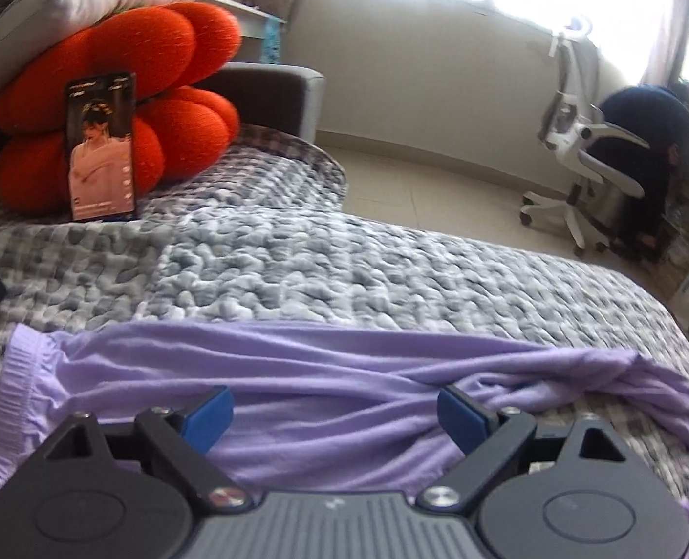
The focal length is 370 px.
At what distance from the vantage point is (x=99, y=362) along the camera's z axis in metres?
0.161

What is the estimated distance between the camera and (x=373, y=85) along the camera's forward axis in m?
1.799

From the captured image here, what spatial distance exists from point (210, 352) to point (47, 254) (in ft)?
0.654

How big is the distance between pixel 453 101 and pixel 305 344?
6.505 ft

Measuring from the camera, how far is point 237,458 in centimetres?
13.5

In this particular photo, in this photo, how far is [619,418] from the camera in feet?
0.619

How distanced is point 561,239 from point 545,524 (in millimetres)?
1721

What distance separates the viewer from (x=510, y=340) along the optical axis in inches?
8.27

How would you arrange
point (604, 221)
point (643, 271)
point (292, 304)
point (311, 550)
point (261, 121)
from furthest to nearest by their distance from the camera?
point (604, 221) > point (643, 271) > point (261, 121) > point (292, 304) > point (311, 550)

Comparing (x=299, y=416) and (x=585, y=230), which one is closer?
(x=299, y=416)

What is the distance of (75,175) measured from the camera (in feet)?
0.893

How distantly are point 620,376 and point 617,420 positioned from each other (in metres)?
0.032

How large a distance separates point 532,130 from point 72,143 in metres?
2.141

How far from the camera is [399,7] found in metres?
1.543

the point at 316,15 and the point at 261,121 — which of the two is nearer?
the point at 261,121

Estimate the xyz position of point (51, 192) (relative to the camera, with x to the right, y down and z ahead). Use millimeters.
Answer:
(-313, -102, 291)

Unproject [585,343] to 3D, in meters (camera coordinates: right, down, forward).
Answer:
(0.200, 0.049, 0.251)

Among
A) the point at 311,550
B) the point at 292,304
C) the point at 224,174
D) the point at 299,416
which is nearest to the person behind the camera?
the point at 311,550

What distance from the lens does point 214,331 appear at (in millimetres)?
182

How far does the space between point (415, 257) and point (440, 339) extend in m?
0.117

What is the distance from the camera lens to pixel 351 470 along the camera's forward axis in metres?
0.140

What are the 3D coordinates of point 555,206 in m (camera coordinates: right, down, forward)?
(0.984, -0.355, 1.484)

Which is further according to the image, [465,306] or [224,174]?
[224,174]
